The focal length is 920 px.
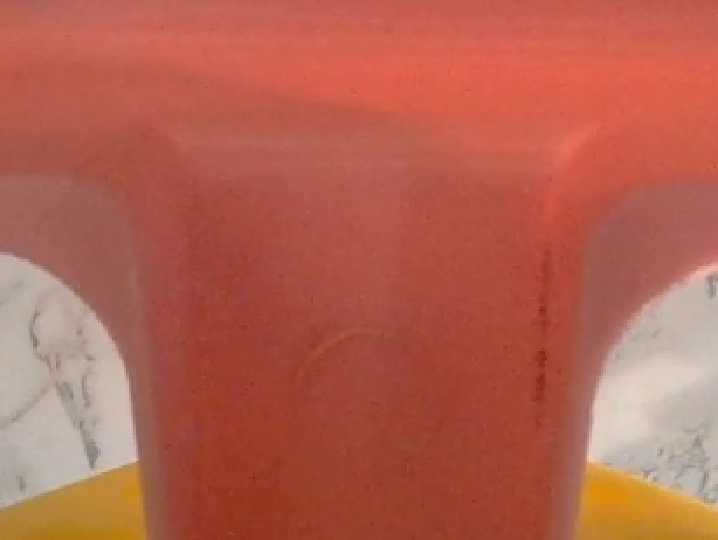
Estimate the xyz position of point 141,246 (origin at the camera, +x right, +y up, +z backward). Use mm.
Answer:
(-12, 1, -51)

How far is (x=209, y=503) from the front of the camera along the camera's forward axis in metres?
0.061

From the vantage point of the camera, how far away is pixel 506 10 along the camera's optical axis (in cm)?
8.0

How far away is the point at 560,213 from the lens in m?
0.053

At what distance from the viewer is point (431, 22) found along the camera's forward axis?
3.14 inches

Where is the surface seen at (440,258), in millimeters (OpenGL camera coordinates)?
(5, 1, -55)

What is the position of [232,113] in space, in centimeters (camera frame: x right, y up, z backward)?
(-0.8, 1.0, -5.9)

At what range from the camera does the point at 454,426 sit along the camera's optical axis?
5.9 centimetres

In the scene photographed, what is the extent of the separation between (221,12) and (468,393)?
0.042m

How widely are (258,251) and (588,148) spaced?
0.068ft

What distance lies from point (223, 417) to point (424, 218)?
0.060 ft

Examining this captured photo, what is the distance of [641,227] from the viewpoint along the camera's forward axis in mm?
51

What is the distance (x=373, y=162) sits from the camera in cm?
5.3

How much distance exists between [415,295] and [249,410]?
0.51 inches

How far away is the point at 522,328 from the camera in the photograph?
56mm

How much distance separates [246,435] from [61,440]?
0.269ft

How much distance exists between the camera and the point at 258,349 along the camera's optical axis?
57 millimetres
